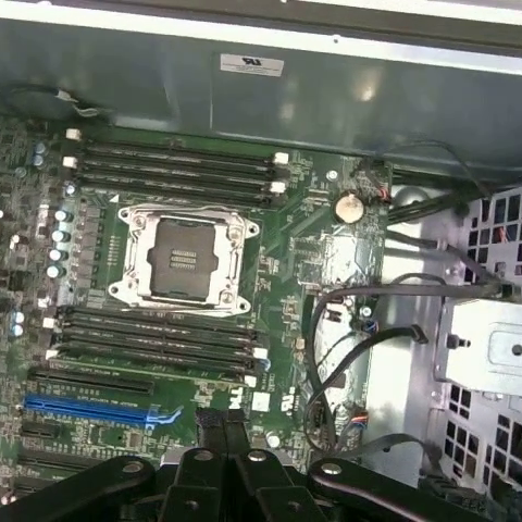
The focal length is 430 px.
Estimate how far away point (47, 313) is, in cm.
31.7
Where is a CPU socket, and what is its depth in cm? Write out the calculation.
Location: (183, 263)
Opposite edges: (126, 252), (240, 265)
Size in the image = √((240 - 126)² + (265 - 252)²) = 115 px
Actual size ≈ 8.4 cm
Distance from the camera = focal length × actual size / size in the image = 430 × 8.4 / 115 = 31.4 cm
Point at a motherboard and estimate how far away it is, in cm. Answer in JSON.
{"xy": [147, 266], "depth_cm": 30.7}
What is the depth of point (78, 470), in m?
0.311
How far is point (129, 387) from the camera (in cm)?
30.8
